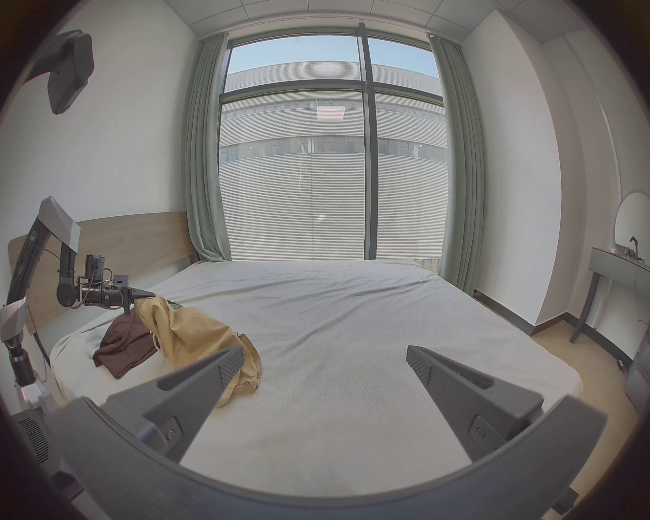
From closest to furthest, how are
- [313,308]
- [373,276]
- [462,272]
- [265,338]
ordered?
[265,338], [313,308], [373,276], [462,272]

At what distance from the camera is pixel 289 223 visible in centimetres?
156.3

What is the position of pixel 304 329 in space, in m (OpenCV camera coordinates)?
(-0.071, 0.240, 0.579)

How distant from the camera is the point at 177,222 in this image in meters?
1.18

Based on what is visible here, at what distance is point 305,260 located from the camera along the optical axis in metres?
1.64

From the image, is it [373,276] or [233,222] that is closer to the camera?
[373,276]

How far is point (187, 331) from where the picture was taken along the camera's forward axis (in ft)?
1.19

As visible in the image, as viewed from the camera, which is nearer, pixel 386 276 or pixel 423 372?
pixel 423 372

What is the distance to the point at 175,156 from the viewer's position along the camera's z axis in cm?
111.8

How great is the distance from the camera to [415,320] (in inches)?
23.81

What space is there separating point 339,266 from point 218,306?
2.810 ft

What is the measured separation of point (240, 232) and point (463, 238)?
2080mm

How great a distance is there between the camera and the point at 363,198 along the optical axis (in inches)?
59.83

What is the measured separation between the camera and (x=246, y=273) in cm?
117.4

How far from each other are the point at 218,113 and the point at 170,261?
4.509 ft

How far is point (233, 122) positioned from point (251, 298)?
167.5 cm

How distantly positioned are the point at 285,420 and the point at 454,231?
1.73m

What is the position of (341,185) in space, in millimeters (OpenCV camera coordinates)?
(144, -665, 1492)

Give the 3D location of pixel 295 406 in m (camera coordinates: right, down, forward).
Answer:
(-0.064, 0.316, 0.310)

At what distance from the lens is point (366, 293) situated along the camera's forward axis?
0.85m

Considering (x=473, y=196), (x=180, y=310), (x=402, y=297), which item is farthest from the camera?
(x=473, y=196)

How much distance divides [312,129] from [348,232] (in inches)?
39.92

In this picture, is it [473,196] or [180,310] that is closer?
[180,310]
